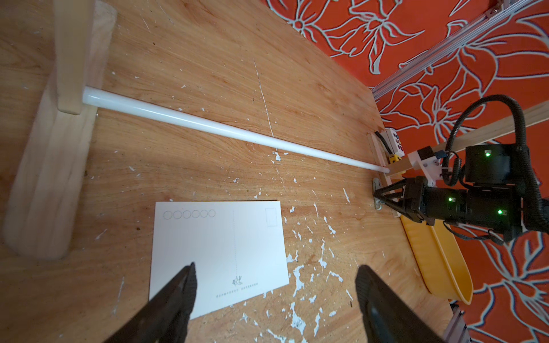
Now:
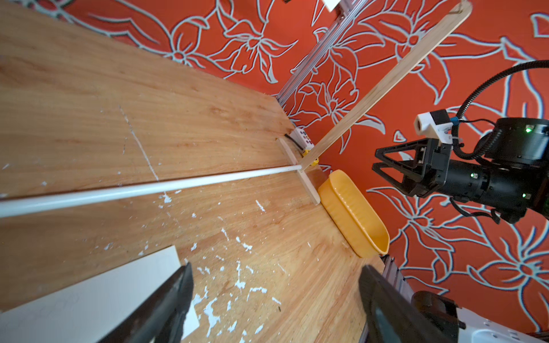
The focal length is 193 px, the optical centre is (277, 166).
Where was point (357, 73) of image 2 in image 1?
[491, 84]
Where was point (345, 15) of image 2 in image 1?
[502, 9]
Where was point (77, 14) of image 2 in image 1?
out of view
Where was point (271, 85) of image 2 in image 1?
[372, 75]
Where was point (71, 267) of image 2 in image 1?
[213, 186]
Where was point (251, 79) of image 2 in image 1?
[354, 64]
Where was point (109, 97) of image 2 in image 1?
[248, 49]
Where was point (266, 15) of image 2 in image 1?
out of view
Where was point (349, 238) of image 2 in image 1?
[423, 267]
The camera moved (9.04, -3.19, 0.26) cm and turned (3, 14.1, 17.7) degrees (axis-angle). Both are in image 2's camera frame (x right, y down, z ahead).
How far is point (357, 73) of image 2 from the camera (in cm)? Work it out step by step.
In image 1: (491, 84)
Lens distortion: small, but non-square pixels can throw off triangulation
Depth ≈ 70.8 cm
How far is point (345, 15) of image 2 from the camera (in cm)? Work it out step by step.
In image 1: (502, 9)
Lens distortion: small, but non-square pixels can throw off triangulation
Depth ≈ 69.0 cm
